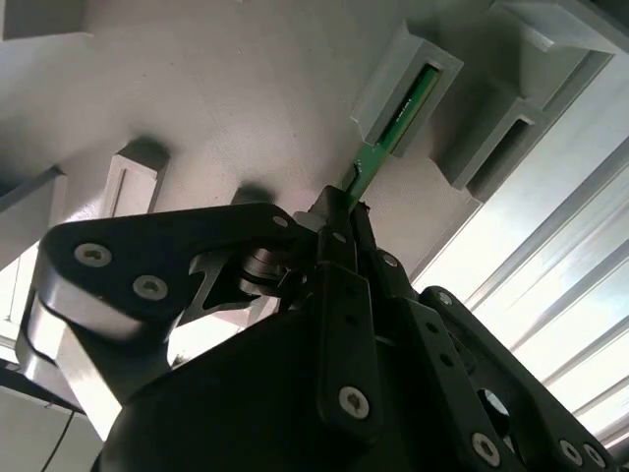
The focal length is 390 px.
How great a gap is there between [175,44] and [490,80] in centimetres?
11.3

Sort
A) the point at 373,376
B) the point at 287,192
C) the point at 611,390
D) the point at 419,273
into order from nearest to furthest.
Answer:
the point at 373,376, the point at 287,192, the point at 419,273, the point at 611,390

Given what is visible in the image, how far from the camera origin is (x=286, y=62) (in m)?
0.137

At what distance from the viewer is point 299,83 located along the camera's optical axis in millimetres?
141

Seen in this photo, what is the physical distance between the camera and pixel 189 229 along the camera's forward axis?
0.311ft

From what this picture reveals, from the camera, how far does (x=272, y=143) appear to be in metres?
0.153

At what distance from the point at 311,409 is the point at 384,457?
0.051 feet

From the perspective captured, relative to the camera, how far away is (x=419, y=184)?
0.161 meters

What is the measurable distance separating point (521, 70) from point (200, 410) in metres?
0.147

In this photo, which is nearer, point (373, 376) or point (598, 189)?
point (373, 376)

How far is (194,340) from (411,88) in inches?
7.09

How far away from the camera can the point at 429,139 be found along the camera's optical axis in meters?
0.150

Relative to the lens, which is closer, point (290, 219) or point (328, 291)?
point (328, 291)

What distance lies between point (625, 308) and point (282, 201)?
0.607 feet

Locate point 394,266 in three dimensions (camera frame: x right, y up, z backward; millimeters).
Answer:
(27, -11, -128)

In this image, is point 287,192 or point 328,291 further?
point 287,192

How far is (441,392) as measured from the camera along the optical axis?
0.246 feet

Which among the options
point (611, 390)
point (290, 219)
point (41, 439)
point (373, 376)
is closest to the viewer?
point (373, 376)

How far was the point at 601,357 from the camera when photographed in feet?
0.717

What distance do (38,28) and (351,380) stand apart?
0.429 feet

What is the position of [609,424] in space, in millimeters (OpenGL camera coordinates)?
(193, -124, -250)

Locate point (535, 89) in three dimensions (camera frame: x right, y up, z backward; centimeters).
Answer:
(8.1, 5.2, -14.0)

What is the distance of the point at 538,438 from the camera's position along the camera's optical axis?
0.280ft
